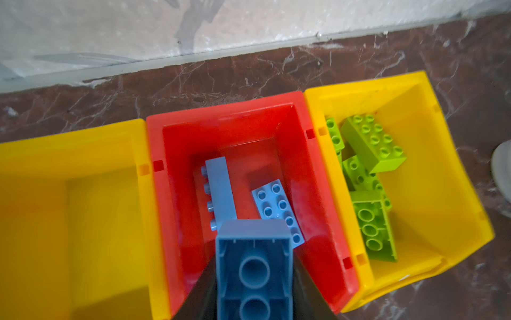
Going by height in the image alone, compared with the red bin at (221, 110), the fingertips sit lower.
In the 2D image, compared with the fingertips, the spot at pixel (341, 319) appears lower.
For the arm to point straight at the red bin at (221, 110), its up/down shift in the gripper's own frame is 58 mm up.
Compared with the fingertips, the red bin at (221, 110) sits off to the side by 24 mm to the left.
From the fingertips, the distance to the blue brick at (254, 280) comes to 22 mm.
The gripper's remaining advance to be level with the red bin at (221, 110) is 72 mm.
